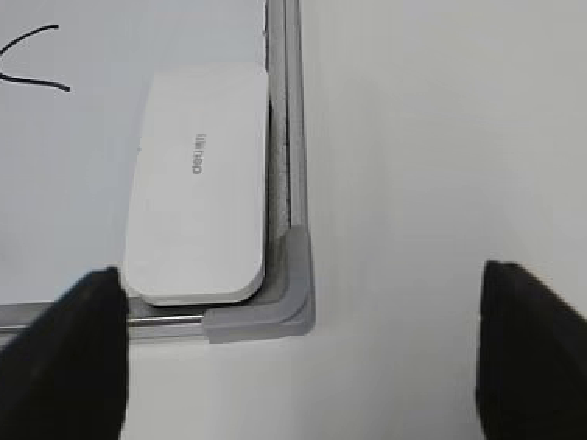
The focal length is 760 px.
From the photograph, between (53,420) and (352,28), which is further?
(352,28)

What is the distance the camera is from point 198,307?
13.38 inches

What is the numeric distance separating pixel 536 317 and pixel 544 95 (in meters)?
0.326

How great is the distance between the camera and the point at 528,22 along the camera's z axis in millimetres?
425

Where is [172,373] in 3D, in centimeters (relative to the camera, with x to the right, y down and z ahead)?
(-5.3, 6.7, 34.3)

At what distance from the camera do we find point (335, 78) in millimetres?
418

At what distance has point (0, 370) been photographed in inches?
3.52

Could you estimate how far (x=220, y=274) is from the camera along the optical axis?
1.063ft

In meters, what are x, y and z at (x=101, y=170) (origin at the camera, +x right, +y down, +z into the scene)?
(-0.098, -0.026, 0.394)

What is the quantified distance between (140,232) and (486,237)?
0.160 metres

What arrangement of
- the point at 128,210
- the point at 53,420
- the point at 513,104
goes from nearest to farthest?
the point at 53,420, the point at 128,210, the point at 513,104

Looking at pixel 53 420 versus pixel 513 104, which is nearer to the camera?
pixel 53 420

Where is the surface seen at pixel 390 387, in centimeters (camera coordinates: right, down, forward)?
(4.1, 7.1, 33.0)

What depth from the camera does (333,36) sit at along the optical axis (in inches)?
17.11

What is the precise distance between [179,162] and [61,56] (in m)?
0.132

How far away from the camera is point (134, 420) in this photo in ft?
1.097

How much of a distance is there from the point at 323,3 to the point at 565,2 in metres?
0.140

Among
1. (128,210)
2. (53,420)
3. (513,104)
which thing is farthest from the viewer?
(513,104)

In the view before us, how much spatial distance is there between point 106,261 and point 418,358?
0.493 feet

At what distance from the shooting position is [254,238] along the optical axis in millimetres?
331

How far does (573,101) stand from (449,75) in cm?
6.6

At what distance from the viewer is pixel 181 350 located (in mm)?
348

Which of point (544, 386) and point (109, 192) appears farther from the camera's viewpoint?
point (109, 192)
